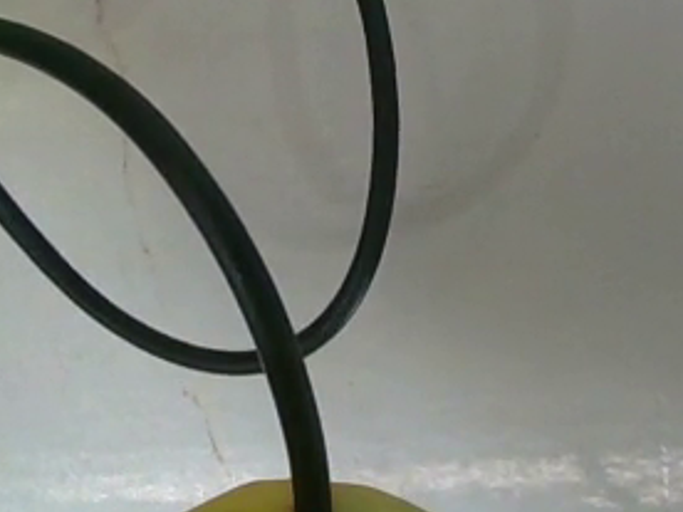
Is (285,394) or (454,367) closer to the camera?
(285,394)

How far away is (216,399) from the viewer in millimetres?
157

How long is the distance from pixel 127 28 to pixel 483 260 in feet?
0.212

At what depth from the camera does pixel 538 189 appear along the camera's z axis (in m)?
0.139

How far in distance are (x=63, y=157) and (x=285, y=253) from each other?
40 millimetres

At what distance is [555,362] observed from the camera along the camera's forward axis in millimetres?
143

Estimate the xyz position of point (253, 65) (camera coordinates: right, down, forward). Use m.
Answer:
(-0.013, -0.029, 0.144)

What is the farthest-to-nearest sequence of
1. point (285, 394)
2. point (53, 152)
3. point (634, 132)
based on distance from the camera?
point (53, 152)
point (634, 132)
point (285, 394)

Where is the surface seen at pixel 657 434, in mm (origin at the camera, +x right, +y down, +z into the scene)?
(45, 25, 142)

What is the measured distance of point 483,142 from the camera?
0.457 feet

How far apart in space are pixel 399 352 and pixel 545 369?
21mm

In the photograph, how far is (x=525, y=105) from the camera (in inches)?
5.39

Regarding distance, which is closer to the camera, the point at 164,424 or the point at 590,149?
the point at 590,149

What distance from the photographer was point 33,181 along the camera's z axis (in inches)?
6.15

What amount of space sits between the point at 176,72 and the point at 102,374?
5.2 centimetres

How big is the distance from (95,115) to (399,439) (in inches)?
2.73

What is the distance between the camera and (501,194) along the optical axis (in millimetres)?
140

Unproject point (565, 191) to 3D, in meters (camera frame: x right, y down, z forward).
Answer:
(0.031, -0.009, 0.138)

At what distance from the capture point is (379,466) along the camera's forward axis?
15.3cm

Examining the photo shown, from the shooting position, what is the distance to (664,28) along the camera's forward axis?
0.429ft

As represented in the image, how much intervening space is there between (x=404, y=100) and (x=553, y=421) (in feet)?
0.170

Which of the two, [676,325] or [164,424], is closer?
[676,325]

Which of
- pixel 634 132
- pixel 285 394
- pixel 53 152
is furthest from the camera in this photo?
pixel 53 152
